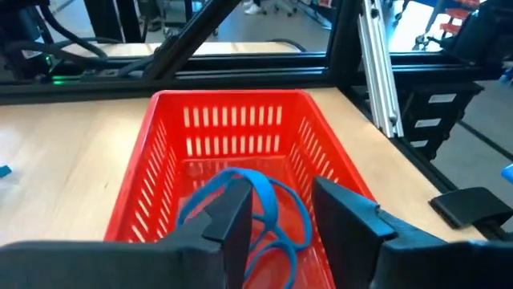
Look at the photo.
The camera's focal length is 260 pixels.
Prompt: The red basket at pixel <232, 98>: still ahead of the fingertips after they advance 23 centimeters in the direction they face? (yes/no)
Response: No.

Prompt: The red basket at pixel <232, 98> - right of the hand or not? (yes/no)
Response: No.

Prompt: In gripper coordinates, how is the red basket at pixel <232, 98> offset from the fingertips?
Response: Left 3.0 centimeters, up 2.4 centimeters, forward 9.5 centimeters.

